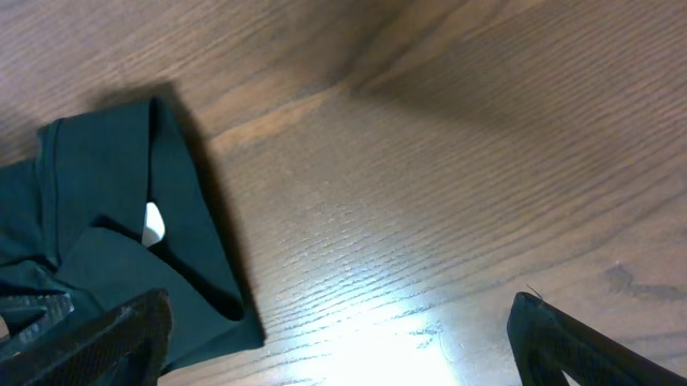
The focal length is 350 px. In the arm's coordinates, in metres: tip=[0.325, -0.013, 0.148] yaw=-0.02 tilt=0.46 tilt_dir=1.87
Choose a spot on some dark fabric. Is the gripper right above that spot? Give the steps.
Dark fabric: pixel (113, 164)
Where the gripper would land: (375, 242)
Error right in the image ≈ -0.201 m
Error up in the image ≈ 0.056 m
Image right, in the arm's axes = (cos(yaw), sin(yaw)) = (cos(-0.02), sin(-0.02)) = (1.000, -0.020)
Image up, in the arm's axes = (-sin(yaw), cos(yaw)) = (0.020, 1.000)
Move = error right × image right + error up × image up = -0.201 × (1.000, -0.020) + 0.056 × (0.020, 1.000) = (-0.200, 0.060) m
Target = tip + move = (0.325, -0.013) + (-0.200, 0.060) = (0.125, 0.047) m
Distance to move = √((-0.200)² + 0.060²) = 0.209 m
Lined up (within 0.02 m)? 0.209 ≥ 0.02, so no
